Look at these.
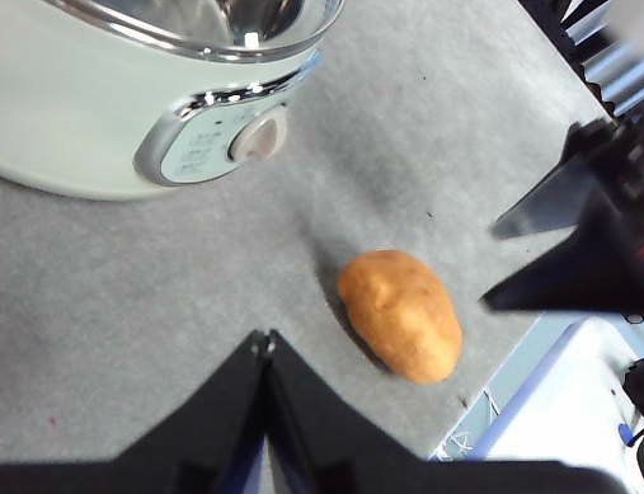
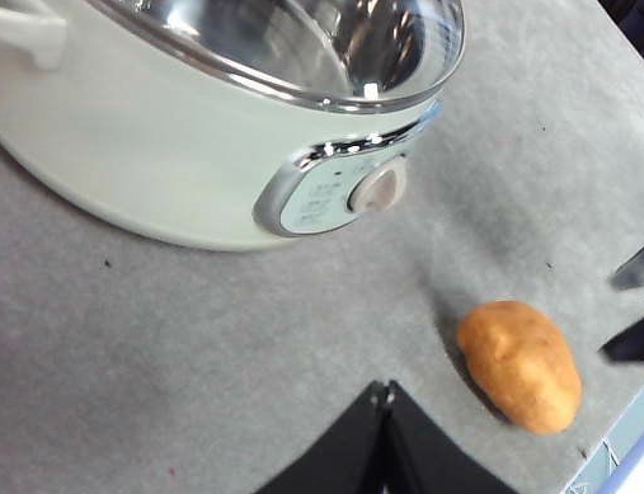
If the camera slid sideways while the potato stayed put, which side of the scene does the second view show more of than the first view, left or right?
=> left
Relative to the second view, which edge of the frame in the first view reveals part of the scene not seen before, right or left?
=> right
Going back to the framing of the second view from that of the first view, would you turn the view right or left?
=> left
